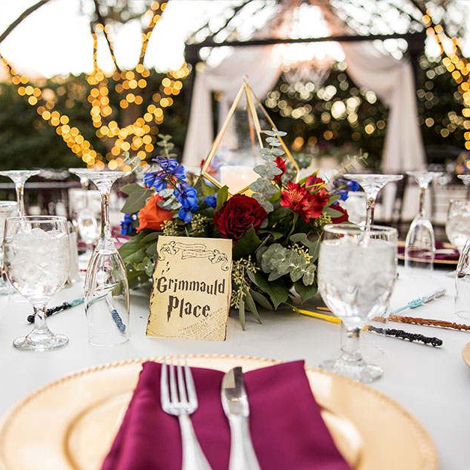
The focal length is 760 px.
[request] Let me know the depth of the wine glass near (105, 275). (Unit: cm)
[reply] ~104.1cm.
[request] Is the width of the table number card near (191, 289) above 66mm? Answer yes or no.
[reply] Yes.
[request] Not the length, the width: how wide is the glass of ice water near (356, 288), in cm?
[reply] ~8.3cm.
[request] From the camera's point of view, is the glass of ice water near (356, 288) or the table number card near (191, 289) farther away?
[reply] The table number card.
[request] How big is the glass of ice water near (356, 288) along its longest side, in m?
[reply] ~0.167m.
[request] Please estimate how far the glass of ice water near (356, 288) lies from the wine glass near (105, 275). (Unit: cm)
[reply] ~35.4cm.
